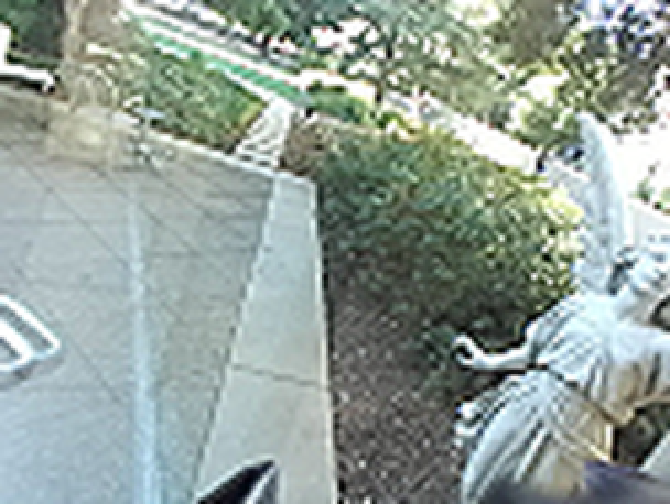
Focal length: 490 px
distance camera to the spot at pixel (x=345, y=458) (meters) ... 1.63
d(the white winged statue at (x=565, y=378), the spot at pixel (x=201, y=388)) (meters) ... 0.94
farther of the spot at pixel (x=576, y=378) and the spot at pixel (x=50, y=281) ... spot at pixel (x=50, y=281)
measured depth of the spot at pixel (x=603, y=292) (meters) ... 1.27
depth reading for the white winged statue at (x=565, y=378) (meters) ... 1.12
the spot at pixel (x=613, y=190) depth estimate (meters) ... 1.27
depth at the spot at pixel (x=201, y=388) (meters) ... 1.34
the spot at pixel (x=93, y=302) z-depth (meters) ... 1.39
